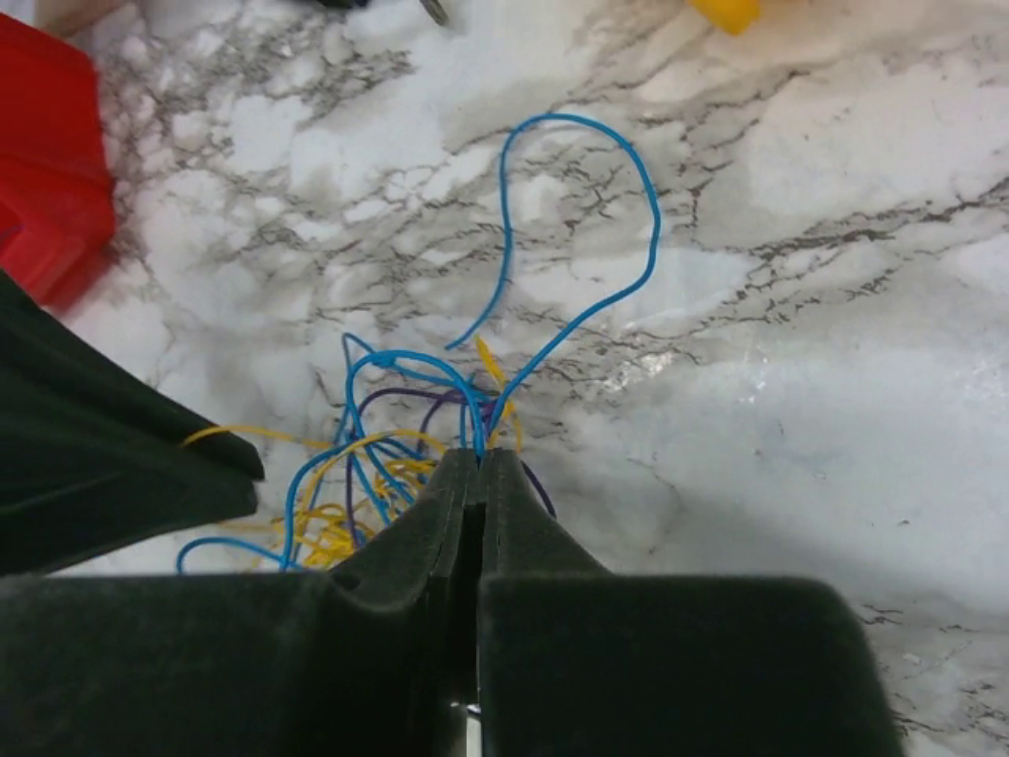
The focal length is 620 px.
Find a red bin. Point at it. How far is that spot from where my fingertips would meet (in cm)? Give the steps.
Where the fingertips would meet: at (483, 463), depth ~ 14.9 cm
Red bin: at (57, 221), depth ~ 33.7 cm
Ahead = object depth - fingertip depth = 33.7 - 14.9 = 18.8 cm
Right of the fingertips ~ -24.3 cm
Down from the fingertips ~ -10.8 cm
Total distance = sqrt(ahead**2 + right**2 + down**2) = sqrt(18.8**2 + (-24.3)**2 + (-10.8)**2) = 32.6 cm
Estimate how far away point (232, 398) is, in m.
0.297
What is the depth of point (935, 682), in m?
0.142
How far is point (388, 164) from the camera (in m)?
0.254
